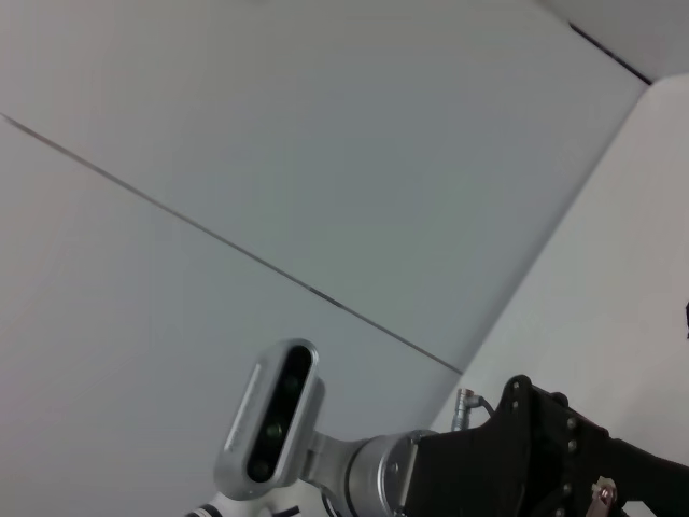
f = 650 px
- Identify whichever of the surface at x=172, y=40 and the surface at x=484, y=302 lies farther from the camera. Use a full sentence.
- Ranking the surface at x=172, y=40 and the surface at x=484, y=302 by depth, the farther comes out as the surface at x=484, y=302.
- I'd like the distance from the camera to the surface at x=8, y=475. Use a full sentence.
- The surface at x=8, y=475 lies at roughly 69.5 cm from the camera.
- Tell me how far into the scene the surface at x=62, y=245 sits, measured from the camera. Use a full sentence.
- The surface at x=62, y=245 is at a depth of 66.5 cm.
